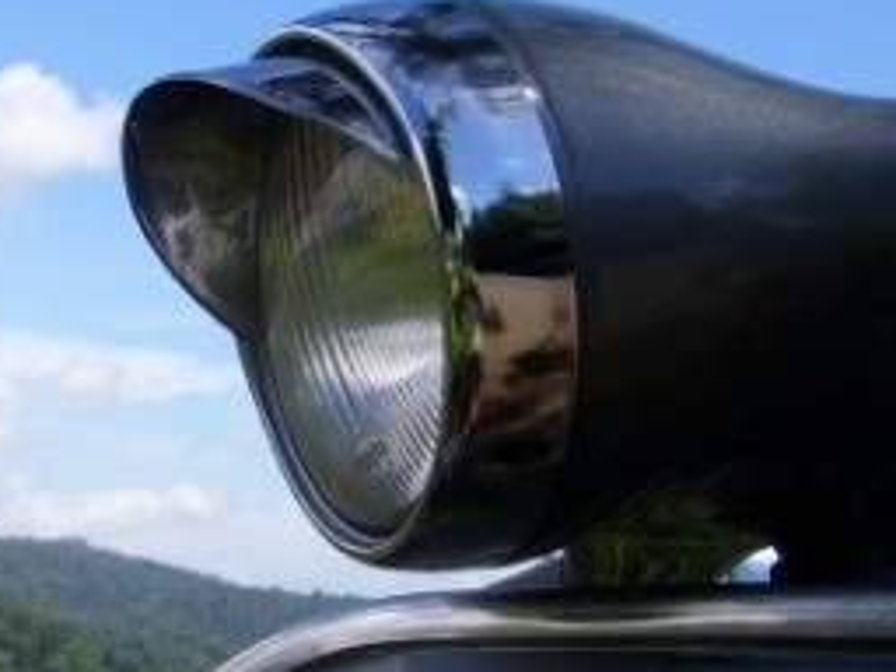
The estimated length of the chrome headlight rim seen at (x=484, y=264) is 0.6ft.
